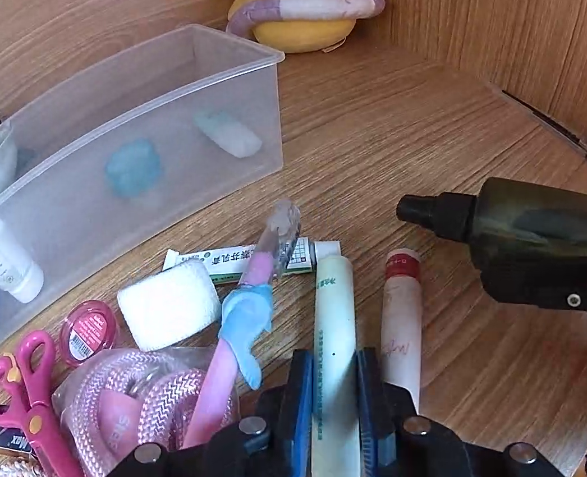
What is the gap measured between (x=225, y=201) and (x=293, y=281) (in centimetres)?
7.1

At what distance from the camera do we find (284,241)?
0.14 meters

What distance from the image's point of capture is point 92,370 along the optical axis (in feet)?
0.36

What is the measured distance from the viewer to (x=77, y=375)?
11.1cm

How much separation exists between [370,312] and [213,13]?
1.346ft

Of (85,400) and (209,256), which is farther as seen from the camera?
(209,256)

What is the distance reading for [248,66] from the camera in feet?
0.49

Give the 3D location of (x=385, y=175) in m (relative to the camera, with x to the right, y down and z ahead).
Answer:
(0.054, -0.038, 0.197)

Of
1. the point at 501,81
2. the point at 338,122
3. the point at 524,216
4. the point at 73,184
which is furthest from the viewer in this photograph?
the point at 501,81

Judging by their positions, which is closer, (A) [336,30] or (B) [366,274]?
(B) [366,274]

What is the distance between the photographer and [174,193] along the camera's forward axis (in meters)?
0.18

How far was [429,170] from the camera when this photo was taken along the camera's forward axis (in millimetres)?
198

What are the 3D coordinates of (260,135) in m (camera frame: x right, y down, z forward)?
(-0.019, -0.057, 0.184)

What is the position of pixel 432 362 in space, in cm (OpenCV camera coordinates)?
(5.5, 4.9, 12.2)

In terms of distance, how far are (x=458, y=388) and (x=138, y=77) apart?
31.0 centimetres

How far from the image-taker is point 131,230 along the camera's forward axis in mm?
174

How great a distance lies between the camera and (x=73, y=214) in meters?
0.14

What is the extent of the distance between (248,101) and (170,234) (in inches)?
3.27

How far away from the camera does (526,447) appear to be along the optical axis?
5.4 centimetres

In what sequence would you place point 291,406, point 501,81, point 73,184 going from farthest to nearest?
point 501,81
point 73,184
point 291,406

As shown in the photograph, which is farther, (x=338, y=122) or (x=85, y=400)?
(x=338, y=122)

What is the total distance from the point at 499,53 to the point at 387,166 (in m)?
0.20

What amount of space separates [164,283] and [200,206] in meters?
0.08
